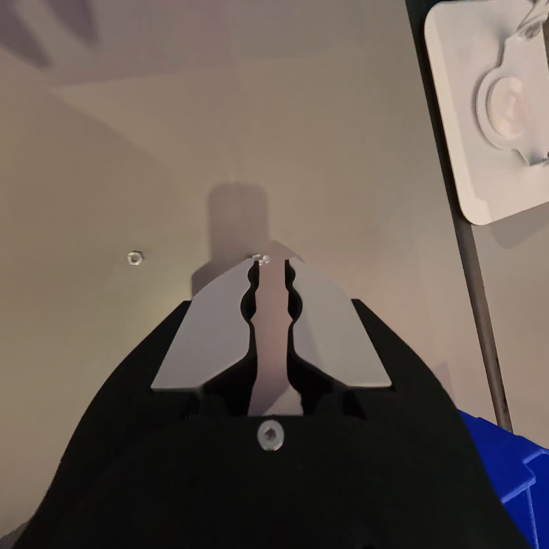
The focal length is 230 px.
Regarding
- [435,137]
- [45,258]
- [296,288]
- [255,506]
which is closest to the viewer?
[255,506]

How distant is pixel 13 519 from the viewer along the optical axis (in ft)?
0.536

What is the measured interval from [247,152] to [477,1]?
0.986ft

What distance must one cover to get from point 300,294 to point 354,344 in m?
0.031

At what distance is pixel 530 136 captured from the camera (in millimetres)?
261

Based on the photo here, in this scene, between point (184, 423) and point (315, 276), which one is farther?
point (315, 276)

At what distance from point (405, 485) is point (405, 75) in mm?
318

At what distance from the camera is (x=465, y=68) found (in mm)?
240

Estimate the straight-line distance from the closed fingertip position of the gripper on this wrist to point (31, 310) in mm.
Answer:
173

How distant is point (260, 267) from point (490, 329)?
0.922 feet

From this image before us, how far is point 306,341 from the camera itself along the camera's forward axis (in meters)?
0.077

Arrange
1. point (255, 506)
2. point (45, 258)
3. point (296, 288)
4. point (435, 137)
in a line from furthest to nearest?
point (435, 137) → point (45, 258) → point (296, 288) → point (255, 506)

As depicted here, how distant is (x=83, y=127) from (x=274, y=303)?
0.637 feet

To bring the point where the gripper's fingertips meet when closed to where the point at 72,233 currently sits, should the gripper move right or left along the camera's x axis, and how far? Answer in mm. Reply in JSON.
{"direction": "left", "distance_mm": 144}

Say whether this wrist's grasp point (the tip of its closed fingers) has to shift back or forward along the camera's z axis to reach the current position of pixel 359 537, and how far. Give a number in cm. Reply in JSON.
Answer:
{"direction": "back", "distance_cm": 10.8}

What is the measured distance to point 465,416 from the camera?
0.667ft

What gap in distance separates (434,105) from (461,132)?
40 mm

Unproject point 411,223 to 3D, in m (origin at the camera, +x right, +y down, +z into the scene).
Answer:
(0.140, -0.053, 0.236)

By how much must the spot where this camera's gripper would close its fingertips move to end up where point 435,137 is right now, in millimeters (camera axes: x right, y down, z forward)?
(170, -137, 95)

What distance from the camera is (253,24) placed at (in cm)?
19.1

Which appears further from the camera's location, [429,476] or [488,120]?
[488,120]

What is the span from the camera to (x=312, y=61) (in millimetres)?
205

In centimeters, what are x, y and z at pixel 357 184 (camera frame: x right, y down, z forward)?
(8.0, -8.6, 22.0)

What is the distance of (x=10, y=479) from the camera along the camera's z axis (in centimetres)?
16.2

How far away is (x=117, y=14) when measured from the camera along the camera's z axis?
0.168m

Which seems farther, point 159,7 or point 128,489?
point 159,7

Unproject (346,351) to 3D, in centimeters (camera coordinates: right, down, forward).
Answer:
(2.3, 2.5, 7.4)
